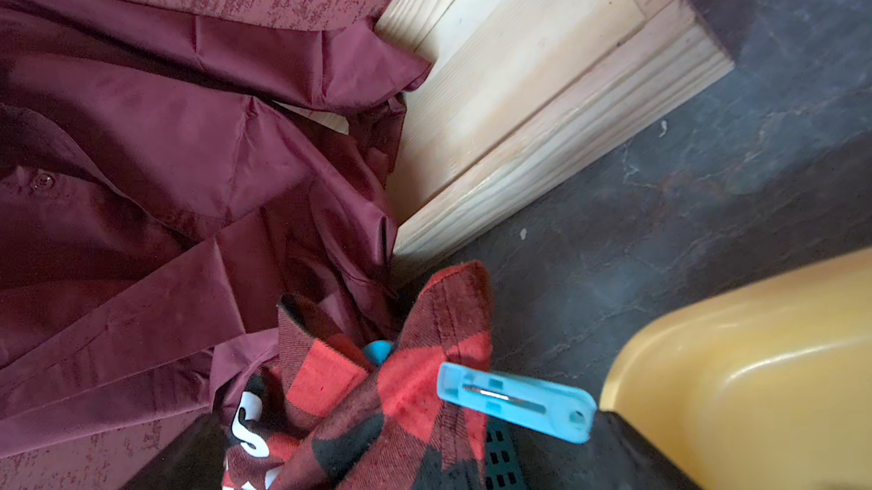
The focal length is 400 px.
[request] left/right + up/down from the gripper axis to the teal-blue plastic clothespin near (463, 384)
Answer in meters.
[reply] Right: 0.020 m / down: 0.026 m.
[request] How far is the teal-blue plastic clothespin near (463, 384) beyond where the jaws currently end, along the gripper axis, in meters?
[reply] 0.038 m.
